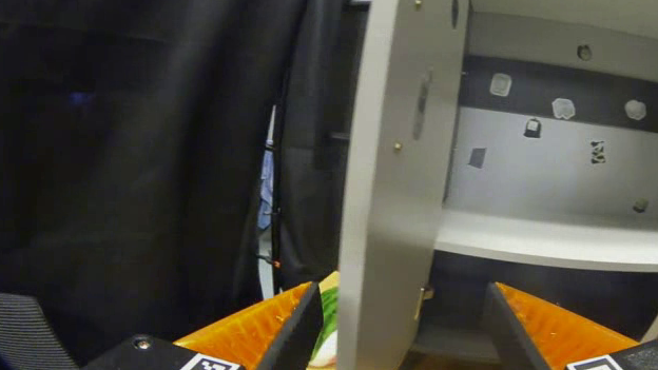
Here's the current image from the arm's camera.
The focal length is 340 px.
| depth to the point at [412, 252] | 10.8 inches |
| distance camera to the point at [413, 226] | 10.0 inches |
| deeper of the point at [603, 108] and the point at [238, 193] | the point at [238, 193] |
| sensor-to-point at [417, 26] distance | 6.7 inches |
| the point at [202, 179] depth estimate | 24.8 inches |
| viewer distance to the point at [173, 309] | 24.0 inches |
